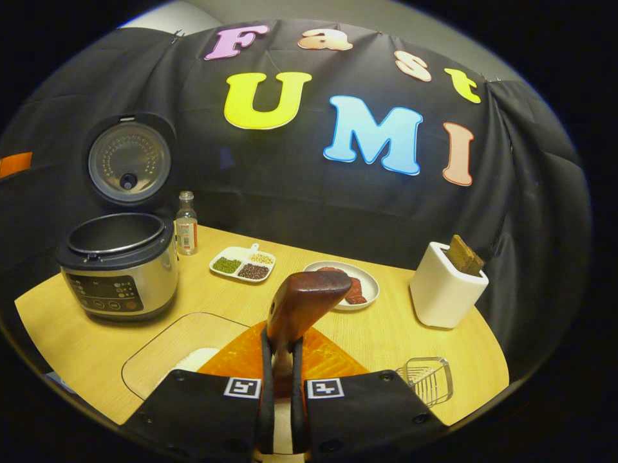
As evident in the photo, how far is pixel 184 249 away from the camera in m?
0.520

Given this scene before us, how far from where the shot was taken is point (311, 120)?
662 mm

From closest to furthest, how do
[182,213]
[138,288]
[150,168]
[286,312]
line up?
[286,312] → [138,288] → [150,168] → [182,213]

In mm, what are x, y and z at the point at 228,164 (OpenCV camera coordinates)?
(-299, -293, 712)

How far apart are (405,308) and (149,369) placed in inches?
22.11

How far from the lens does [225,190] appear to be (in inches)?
29.39

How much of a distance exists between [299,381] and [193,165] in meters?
0.872

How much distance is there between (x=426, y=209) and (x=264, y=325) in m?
0.846

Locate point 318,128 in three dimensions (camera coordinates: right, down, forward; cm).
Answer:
(4.8, -42.8, 67.3)

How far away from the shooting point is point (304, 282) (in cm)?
8.2

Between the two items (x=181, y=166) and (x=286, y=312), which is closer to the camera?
(x=286, y=312)

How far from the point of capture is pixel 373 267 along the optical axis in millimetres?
662

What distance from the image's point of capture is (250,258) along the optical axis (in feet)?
1.900

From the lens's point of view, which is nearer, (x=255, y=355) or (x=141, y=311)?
(x=255, y=355)

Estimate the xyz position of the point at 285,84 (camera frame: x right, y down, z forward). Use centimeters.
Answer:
(-6.5, -63.8, 59.7)

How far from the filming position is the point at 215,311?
350 millimetres

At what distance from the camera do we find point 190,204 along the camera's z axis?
49.8 centimetres

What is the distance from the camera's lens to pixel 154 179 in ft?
1.106

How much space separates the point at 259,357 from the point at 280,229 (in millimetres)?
724

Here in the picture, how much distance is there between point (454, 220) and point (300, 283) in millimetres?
970

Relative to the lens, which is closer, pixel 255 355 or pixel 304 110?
pixel 255 355

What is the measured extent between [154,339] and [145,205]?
318 mm

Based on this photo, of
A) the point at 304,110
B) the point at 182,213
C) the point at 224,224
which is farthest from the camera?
the point at 224,224
